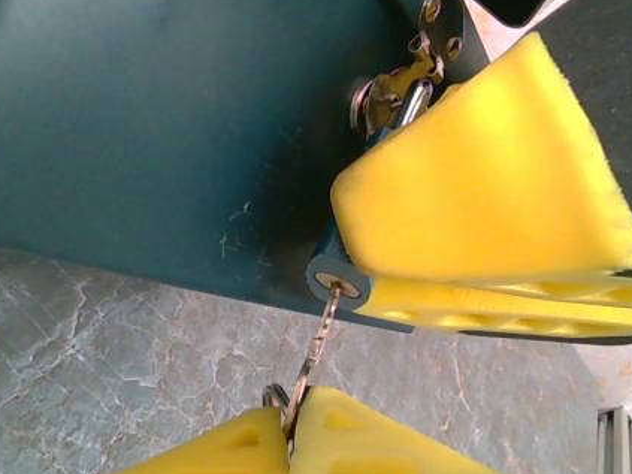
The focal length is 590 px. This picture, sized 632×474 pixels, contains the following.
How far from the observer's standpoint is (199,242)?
0.08 metres

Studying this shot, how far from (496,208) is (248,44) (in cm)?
4.0

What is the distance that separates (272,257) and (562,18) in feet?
0.19

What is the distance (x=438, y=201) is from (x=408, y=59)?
43mm

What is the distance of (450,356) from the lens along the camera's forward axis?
0.40m

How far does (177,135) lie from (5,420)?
121mm

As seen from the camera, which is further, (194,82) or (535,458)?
(535,458)

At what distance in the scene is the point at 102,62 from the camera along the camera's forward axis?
5.9 centimetres

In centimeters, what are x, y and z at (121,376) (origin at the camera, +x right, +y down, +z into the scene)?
(-6.3, 4.5, 18.9)

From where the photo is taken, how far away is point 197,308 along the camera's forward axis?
0.23 m

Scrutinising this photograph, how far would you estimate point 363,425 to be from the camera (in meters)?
0.08

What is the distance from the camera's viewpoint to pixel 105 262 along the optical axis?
6.9 cm

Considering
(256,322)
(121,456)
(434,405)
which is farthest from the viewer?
(434,405)

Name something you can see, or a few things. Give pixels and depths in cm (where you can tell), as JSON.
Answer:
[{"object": "padlock", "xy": [335, 283], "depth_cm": 9.4}, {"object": "key", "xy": [314, 343]}, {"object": "metal hasp", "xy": [395, 96], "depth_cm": 10.8}, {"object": "box", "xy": [82, 41], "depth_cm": 5.6}]

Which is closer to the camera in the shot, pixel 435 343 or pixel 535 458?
pixel 435 343

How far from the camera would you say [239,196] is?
0.09 m

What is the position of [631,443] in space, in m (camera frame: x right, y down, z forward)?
(0.329, 0.215, 0.640)

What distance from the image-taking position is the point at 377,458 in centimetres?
7.4
